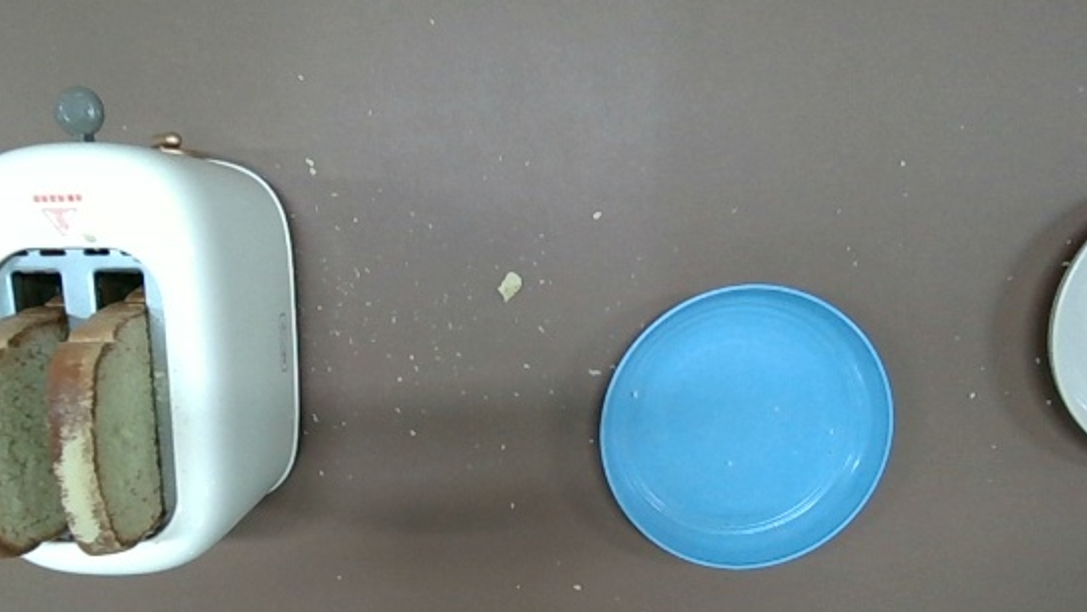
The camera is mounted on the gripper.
- Is the white toaster at (220, 357)'s pixel x-coordinate less than half the image width?
= yes
- Would swinging the camera left bring the white toaster at (220, 357) closer to the middle of the image?
= yes
